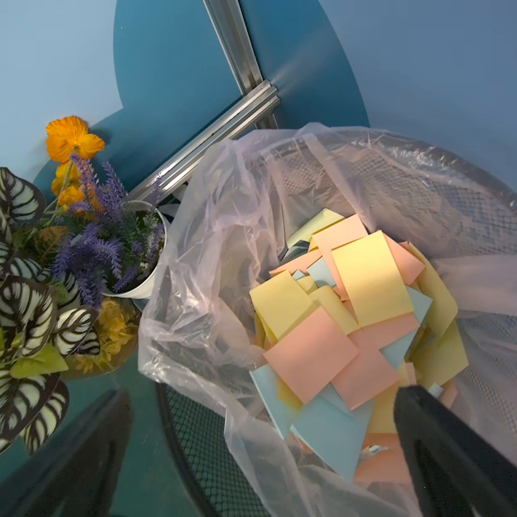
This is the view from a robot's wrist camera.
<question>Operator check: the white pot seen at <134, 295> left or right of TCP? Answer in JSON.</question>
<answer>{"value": "left"}</answer>
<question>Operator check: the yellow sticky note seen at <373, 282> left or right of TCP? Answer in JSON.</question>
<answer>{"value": "right"}</answer>
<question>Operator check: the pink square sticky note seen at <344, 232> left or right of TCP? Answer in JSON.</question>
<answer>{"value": "right"}</answer>
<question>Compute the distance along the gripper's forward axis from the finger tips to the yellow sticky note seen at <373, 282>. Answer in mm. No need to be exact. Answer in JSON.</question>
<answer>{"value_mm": 146}</answer>
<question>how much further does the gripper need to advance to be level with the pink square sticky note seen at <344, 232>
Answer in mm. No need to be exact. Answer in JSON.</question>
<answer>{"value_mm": 172}</answer>
